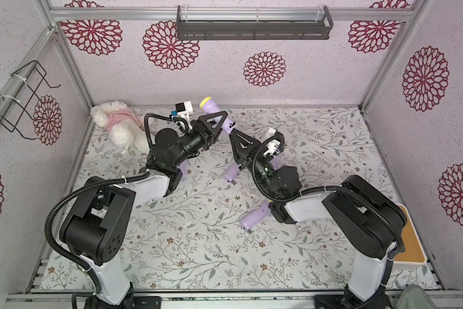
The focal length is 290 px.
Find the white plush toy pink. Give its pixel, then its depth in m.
(127, 128), 0.933 m
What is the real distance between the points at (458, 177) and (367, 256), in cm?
50.9
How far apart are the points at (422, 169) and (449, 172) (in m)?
0.104
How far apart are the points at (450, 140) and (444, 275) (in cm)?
40.1
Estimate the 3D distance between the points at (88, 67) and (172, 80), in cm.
32.5
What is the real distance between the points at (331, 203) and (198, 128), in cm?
36.7
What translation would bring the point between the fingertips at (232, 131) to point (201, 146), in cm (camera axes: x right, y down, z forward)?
-8.4, 4.1, -3.2
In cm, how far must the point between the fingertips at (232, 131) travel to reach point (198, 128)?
10.7
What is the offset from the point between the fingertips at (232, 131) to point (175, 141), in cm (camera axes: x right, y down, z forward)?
-14.2, 2.4, -12.4
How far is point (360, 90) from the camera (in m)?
1.223
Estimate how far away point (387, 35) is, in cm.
102.9
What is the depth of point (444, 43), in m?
0.852
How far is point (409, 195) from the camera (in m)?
1.015
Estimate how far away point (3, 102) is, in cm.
72.8
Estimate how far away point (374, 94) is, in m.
1.196
